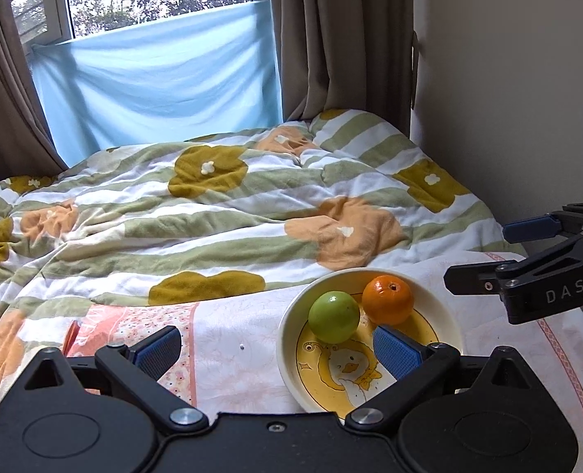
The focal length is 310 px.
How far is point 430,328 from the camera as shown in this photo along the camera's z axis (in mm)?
318

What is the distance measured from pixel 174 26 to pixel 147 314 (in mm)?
1284

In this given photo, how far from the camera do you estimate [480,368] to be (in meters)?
0.082

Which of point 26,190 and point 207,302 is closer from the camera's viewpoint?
point 207,302

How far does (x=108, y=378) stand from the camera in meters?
0.074

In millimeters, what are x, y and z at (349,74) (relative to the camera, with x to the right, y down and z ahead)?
(239, -657, 1103)

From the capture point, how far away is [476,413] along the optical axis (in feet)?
0.177

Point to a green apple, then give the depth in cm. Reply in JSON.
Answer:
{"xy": [334, 317], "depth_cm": 29.5}

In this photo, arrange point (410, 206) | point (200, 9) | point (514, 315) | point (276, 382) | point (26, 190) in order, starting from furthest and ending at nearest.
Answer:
point (200, 9), point (26, 190), point (410, 206), point (276, 382), point (514, 315)

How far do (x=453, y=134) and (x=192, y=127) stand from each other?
1.171 meters

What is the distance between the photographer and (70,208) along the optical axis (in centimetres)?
82.7

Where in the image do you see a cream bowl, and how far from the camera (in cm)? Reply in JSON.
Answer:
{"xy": [288, 356], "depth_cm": 29.0}

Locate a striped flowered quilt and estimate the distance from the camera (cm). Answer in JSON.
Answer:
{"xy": [200, 220], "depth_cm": 77.2}

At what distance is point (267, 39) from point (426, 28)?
0.712 m

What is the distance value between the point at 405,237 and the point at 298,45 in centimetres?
84.6

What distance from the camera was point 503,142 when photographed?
0.835 meters

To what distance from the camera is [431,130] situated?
1.224 meters

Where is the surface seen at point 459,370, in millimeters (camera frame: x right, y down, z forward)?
(58, 44, 85)

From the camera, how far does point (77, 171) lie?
109.3 cm

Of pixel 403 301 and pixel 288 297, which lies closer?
pixel 403 301
